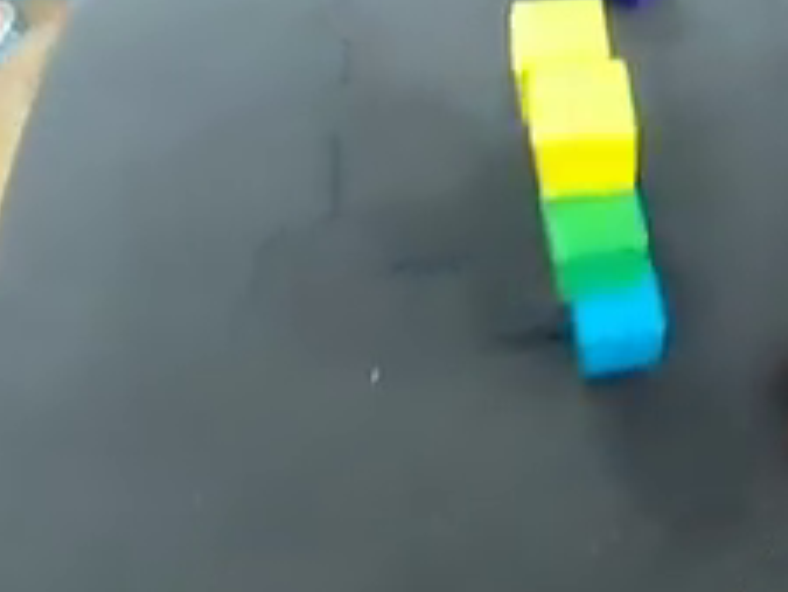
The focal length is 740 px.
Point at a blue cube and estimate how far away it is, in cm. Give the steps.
Position in the image: (614, 324)
Endpoints: (577, 339), (662, 317)
Apparent span = sqrt((662 - 577)^2 + (339 - 317)^2) = 88 px
Actual span: about 3.0 cm
Depth = focal length * actual span / apparent span = 740 * 3.0 / 88 = 25.2 cm
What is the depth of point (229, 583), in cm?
27.2
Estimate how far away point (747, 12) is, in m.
0.320
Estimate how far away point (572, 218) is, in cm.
22.8
